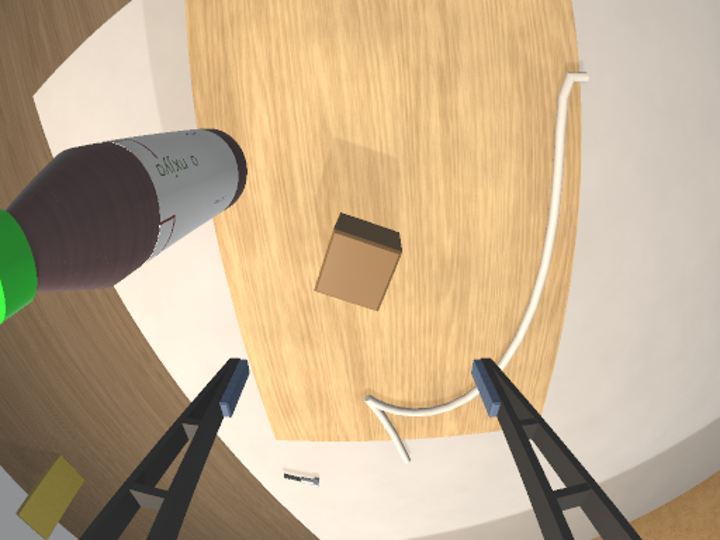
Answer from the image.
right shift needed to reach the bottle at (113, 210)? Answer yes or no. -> No
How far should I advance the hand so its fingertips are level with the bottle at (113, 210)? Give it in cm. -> Around 0.6 cm
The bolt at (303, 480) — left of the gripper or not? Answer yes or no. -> Yes
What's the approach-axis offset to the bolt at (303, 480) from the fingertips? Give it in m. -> Around 0.128 m
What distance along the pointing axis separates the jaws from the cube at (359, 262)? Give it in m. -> Around 0.085 m
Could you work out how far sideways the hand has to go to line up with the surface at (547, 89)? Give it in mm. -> Right by 110 mm
